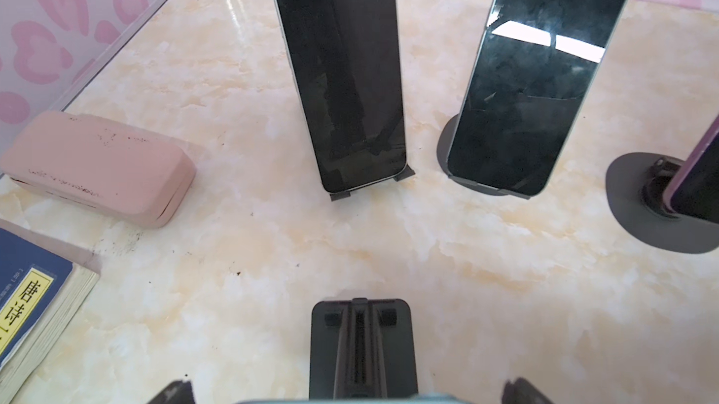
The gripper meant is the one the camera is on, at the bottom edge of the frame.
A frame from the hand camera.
Input: How far away is the blue book at (14, 298) from the hand's fingertips? (Unit: centimeters) Use a full sentence.
Output: The blue book at (14, 298) sits 28.9 centimetres from the gripper's fingertips.
Input: how far forward along the gripper's axis is the pink case at (83, 158) relative to the finger tips
(Unit: centimeters) Use a full sentence.
Output: Along the gripper's pointing direction, the pink case at (83, 158) lies ahead of the fingertips by 21.0 centimetres.
Input: Lateral offset, tool tip to the pink case at (83, 158)? (Unit: centimeters) Use a full sentence.
Output: Measured sideways from the fingers, the position of the pink case at (83, 158) is 21.9 centimetres to the left.
Input: What's the along-axis gap between the gripper tips and the black folding phone stand at (363, 364)? (Unit: centimeters) Use a full sentence.
Output: Along where the gripper points, the separation between its tips and the black folding phone stand at (363, 364) is 6.0 centimetres.
Input: How far is the black folding phone stand at (363, 364) displaced sideways from the gripper fingers? (Unit: centimeters) Use a full sentence.
Output: In the left-right direction, the black folding phone stand at (363, 364) is displaced from the claw by 1.1 centimetres to the right.
